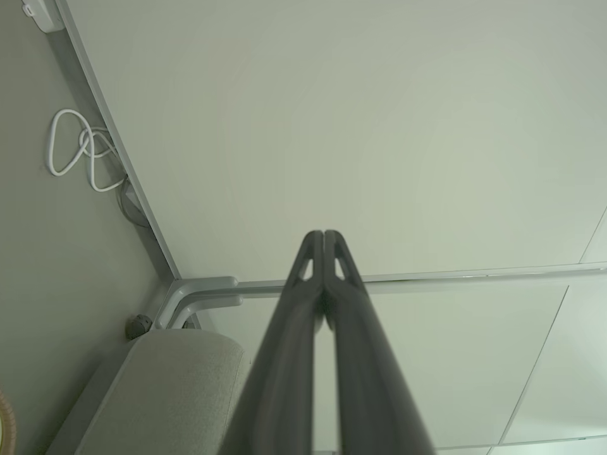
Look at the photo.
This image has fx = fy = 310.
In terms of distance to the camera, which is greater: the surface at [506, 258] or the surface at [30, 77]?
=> The surface at [506, 258]
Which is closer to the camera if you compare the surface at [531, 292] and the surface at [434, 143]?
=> The surface at [434, 143]
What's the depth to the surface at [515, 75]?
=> 0.557 m
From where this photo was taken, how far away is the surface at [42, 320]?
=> 0.588 m
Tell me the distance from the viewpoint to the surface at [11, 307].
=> 0.532 m
